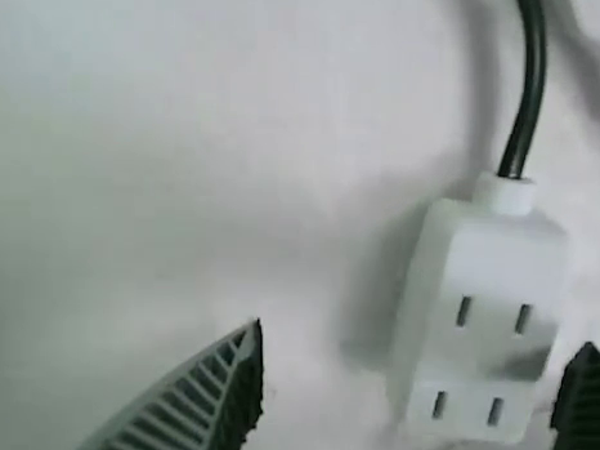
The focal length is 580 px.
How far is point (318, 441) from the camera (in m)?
0.16
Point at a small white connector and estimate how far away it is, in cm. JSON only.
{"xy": [477, 324], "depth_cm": 12.6}
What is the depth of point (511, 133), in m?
0.12
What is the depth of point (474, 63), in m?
0.12
